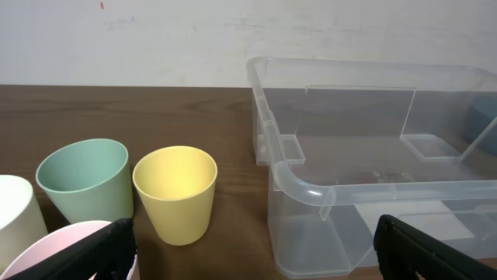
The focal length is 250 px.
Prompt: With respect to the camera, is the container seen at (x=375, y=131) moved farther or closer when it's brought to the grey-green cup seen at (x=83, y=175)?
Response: closer

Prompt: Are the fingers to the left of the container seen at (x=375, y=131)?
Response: yes

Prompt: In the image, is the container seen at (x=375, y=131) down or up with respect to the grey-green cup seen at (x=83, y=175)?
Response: up

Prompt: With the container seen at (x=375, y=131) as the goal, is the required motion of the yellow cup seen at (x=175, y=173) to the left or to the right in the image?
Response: right

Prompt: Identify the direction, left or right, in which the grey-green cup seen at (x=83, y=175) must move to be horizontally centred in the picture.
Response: right

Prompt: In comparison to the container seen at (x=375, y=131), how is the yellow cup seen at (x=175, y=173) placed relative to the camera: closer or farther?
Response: closer

